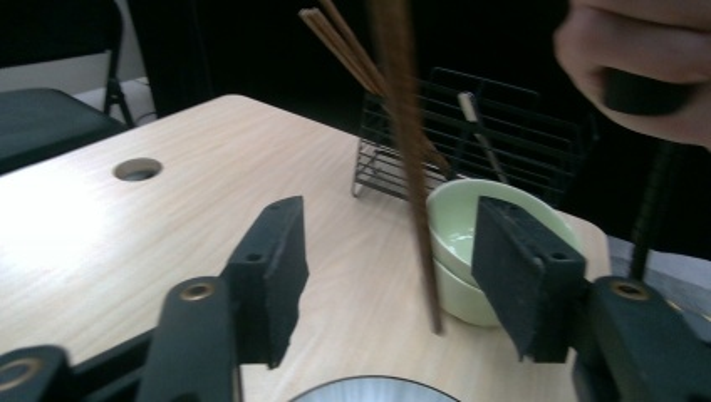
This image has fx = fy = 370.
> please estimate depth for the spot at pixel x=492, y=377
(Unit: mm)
Maybe 275 millimeters.
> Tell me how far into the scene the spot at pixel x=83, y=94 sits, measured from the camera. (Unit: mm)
Its depth is about 1440 millimeters.
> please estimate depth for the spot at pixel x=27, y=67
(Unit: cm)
I'd say 125.2 centimeters.
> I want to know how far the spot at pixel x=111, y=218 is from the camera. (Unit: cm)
Somewhere near 34.9 centimeters.
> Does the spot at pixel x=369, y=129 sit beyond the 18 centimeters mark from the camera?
Yes
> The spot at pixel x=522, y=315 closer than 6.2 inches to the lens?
Yes
